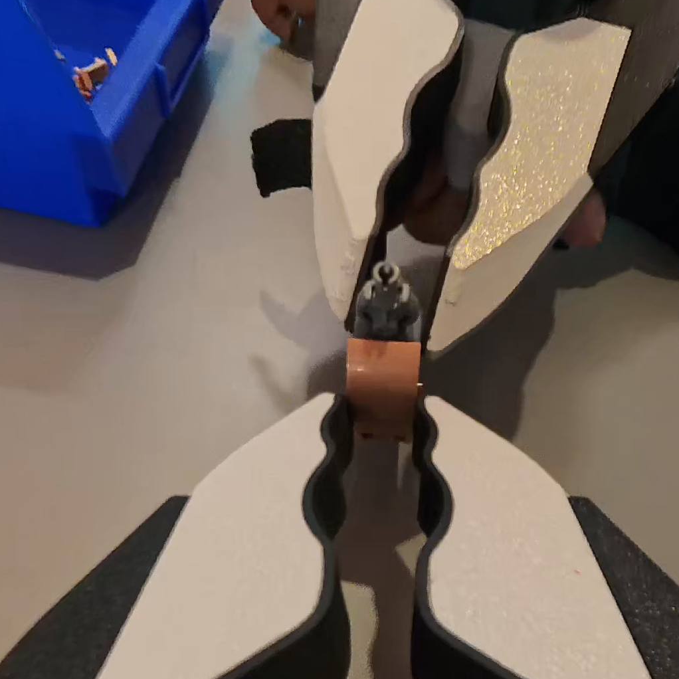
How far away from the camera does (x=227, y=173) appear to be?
31.3 cm

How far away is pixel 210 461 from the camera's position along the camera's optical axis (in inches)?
8.02

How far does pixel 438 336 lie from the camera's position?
12.8 centimetres

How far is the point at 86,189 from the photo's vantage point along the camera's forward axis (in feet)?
0.83

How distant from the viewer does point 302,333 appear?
0.821ft

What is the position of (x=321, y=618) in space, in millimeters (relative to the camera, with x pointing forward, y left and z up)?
(65, 2, -37)

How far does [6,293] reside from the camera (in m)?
0.24

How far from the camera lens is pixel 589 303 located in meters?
0.29

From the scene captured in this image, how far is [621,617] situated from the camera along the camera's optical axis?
6.3 centimetres

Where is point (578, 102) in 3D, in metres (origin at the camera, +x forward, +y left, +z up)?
(0.140, -0.058, 0.054)

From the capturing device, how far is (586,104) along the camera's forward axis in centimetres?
13.9

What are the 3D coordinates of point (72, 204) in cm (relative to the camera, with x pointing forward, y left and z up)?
(26.2, 11.5, 5.3)
